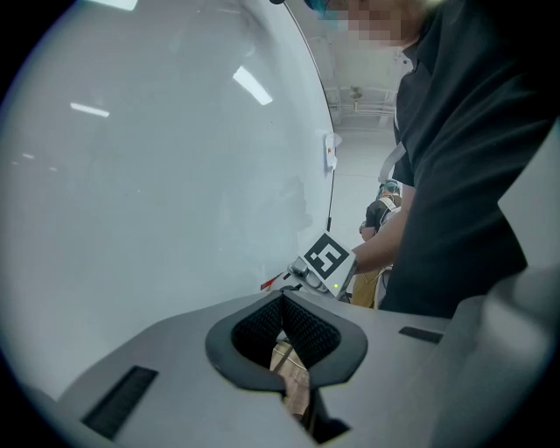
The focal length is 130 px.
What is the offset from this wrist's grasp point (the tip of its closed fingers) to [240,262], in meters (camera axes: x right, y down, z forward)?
(-0.061, -0.002, 0.058)

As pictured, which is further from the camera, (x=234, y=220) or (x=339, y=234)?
(x=339, y=234)

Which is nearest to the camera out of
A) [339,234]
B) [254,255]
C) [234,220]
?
[234,220]

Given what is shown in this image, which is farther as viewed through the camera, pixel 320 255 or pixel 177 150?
pixel 320 255

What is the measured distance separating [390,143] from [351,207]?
145.7 cm

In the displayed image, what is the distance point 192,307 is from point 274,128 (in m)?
0.268

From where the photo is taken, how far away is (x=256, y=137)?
6.25 inches

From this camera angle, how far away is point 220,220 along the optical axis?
0.133 m

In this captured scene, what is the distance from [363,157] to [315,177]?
7.264 feet

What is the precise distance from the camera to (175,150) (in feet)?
0.259

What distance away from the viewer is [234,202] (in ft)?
0.482

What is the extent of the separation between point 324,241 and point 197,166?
19.0 cm

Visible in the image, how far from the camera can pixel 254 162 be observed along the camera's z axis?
0.537 ft

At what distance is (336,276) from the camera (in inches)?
6.69

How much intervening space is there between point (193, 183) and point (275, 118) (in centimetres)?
17.6

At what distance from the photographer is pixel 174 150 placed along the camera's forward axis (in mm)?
78

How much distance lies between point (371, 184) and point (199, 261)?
2.423m

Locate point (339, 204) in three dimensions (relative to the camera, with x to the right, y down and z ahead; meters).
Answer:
(0.967, -0.319, 2.019)

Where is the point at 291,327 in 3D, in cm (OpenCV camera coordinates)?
(0.9, 7.9, 8.5)

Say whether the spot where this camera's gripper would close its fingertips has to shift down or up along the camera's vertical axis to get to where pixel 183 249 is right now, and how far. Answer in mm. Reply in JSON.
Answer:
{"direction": "up", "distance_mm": 31}

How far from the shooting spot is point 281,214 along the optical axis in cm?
25.6

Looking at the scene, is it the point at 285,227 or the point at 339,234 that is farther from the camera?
the point at 339,234

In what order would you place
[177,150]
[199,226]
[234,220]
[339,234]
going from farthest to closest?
[339,234] → [234,220] → [199,226] → [177,150]

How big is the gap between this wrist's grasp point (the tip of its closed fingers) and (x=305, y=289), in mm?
120

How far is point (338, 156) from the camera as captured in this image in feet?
6.858

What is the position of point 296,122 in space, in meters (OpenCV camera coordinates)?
(0.036, -0.228, 0.254)

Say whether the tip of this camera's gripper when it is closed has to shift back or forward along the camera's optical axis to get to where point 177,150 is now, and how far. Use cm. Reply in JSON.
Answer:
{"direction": "back", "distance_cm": 3.0}
